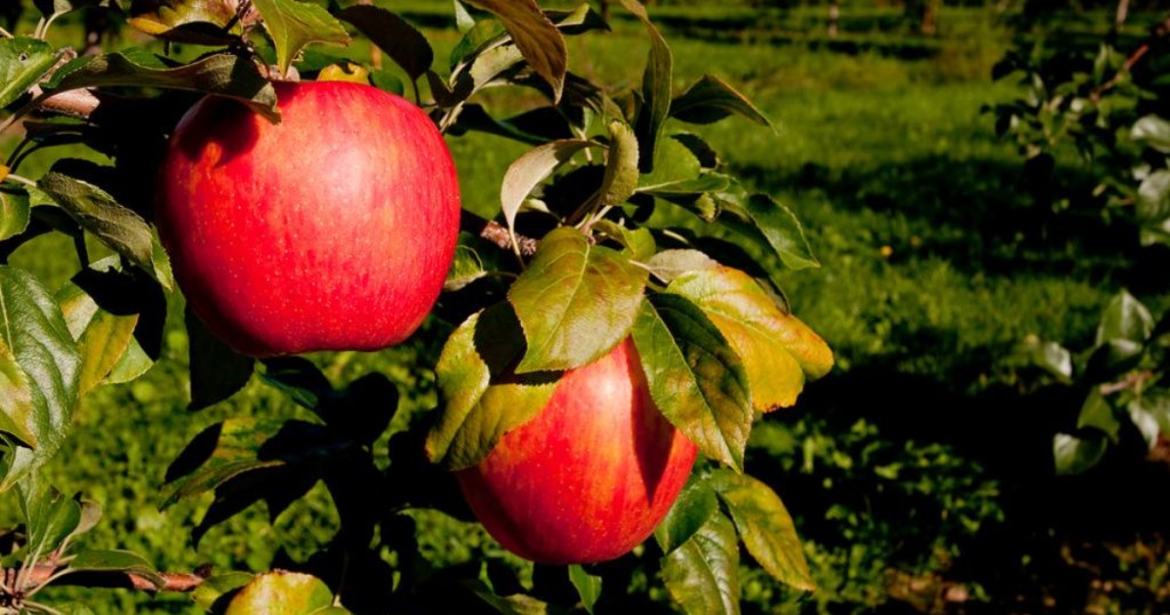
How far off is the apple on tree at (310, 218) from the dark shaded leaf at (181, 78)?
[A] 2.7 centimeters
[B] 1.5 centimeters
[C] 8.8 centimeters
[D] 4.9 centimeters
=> D
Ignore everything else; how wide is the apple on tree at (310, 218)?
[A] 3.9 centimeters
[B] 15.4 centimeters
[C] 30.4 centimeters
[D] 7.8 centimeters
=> D
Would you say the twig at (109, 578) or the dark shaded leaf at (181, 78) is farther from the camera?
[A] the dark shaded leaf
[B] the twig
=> B
